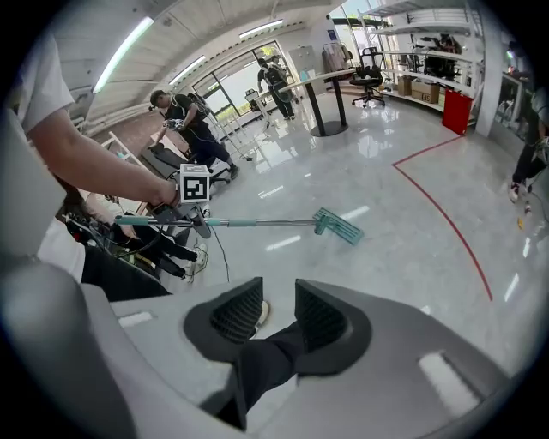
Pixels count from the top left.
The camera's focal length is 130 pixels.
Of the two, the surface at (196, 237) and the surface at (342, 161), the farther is the surface at (196, 237).
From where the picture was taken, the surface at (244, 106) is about 3.67m away.
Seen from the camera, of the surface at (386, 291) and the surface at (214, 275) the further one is the surface at (214, 275).
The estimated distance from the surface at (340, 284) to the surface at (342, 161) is 1.01m.
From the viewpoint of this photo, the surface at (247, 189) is 1.44m away.
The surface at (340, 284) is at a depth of 0.59m.
